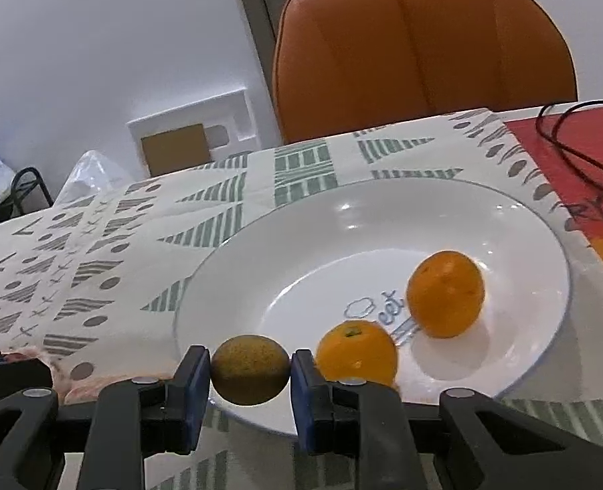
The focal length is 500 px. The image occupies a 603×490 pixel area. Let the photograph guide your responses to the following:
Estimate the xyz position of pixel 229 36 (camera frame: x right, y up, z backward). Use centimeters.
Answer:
(-23.2, 70.5, -157.5)

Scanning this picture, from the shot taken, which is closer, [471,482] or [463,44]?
[471,482]

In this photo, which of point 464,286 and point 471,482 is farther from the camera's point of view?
point 464,286

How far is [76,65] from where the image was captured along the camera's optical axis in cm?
161.0

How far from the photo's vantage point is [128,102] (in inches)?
66.60

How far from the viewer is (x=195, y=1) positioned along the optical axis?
1.508 metres

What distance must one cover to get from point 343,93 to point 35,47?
4.753 ft

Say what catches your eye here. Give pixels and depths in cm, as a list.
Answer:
- plate (373,226): 32.3 cm
- greenish-brown fruit (249,370): 12.7 cm

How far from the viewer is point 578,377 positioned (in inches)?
7.92

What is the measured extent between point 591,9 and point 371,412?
4.943ft

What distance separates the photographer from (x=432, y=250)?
0.983 feet

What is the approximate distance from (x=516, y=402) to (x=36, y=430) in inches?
7.81

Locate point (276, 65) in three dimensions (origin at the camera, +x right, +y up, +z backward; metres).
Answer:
(-0.033, 0.253, -0.676)

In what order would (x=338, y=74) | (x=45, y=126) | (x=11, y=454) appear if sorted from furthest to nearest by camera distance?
(x=45, y=126)
(x=338, y=74)
(x=11, y=454)

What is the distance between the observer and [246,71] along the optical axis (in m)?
1.638

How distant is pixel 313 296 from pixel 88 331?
6.23 inches

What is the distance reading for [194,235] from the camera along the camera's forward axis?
402 millimetres

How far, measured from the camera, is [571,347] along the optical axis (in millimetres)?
216
